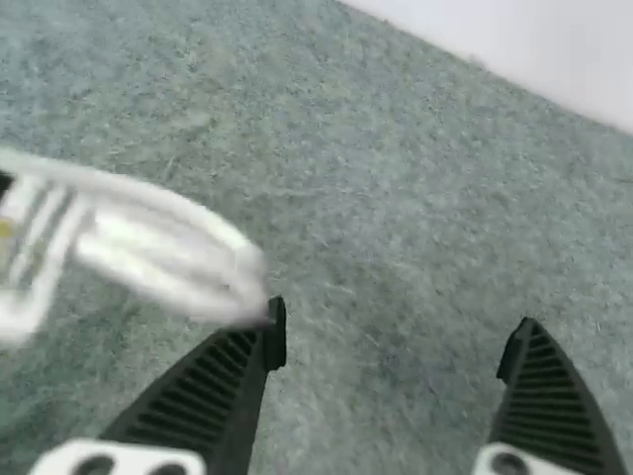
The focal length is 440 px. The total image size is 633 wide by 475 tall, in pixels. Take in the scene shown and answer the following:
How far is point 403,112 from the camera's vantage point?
1.008 ft

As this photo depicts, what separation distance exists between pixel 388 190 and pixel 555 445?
21.2cm

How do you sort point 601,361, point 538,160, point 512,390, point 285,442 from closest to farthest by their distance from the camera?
point 512,390, point 285,442, point 601,361, point 538,160

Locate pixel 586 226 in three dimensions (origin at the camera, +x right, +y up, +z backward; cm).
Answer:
(17.2, 0.8, -29.6)

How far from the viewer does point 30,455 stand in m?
0.187

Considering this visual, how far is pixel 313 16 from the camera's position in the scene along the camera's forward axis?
33.1 centimetres

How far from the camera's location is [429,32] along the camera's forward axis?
32.4cm

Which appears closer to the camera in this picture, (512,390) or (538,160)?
(512,390)

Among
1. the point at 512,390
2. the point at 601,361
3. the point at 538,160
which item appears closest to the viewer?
the point at 512,390

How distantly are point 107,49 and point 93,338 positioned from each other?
185mm

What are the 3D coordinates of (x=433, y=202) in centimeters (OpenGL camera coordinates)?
(6.8, 2.3, -28.1)

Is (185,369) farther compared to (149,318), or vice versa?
(149,318)

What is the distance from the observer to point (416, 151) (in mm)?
295

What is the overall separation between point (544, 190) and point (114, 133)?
0.275 metres

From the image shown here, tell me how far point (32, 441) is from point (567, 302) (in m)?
0.286

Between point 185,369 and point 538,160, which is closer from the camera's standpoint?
point 185,369

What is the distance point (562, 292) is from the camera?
0.271 m

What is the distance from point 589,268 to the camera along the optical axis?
28.2cm

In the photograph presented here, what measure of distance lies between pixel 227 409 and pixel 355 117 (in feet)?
0.775

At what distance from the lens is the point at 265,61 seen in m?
0.304

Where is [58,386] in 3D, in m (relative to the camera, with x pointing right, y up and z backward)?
(-0.119, -0.066, -0.199)

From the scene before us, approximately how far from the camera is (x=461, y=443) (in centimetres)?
22.4

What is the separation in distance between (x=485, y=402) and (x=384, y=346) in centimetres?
6.0
